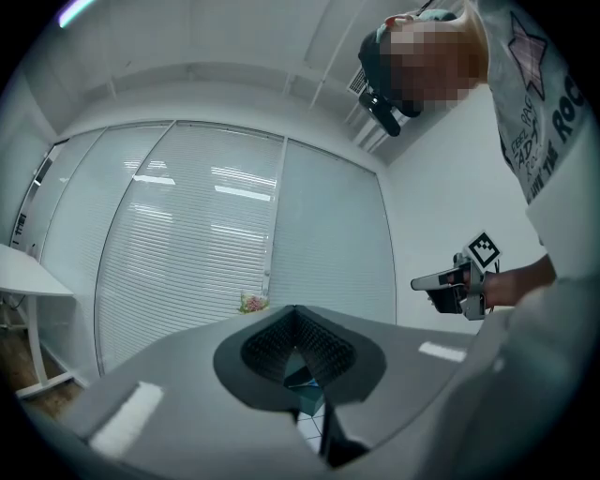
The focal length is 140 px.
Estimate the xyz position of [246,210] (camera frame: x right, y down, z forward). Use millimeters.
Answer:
(-332, -179, 849)

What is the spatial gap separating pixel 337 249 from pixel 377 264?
1.317ft

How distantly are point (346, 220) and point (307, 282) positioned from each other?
584 millimetres

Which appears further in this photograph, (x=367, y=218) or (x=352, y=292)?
(x=367, y=218)

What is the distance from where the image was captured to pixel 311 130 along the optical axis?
53.68 inches

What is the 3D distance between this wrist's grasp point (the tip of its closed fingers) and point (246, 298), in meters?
0.61

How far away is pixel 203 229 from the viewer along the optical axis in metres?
0.73

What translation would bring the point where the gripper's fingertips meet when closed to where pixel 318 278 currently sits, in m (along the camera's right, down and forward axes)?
(0.114, 0.201, 0.760)

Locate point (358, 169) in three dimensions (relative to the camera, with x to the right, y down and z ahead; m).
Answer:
(0.660, -0.773, 1.406)

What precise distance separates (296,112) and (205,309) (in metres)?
2.15

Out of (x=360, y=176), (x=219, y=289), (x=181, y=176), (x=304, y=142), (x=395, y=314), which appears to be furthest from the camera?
(x=360, y=176)

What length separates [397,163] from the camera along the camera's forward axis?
155.0 centimetres

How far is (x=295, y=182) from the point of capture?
1.05 m

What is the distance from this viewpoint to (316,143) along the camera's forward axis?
1.29 meters

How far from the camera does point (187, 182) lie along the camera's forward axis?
0.77 metres

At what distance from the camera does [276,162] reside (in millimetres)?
1048

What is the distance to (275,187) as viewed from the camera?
966mm

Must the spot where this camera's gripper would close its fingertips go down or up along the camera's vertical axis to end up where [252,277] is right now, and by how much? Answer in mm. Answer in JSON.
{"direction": "down", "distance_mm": 158}

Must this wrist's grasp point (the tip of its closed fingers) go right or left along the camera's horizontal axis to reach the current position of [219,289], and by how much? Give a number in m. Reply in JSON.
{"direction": "left", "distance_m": 0.427}

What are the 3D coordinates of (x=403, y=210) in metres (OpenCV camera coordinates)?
(1.198, -0.325, 1.388)

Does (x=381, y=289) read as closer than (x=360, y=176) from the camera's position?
Yes

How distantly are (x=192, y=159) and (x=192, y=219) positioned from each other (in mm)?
511

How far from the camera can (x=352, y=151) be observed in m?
1.49

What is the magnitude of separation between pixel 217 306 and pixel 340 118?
2714mm

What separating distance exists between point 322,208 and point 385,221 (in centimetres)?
72.3

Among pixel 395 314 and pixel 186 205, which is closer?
pixel 186 205

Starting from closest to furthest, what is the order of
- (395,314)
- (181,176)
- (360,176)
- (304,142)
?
1. (181,176)
2. (395,314)
3. (304,142)
4. (360,176)
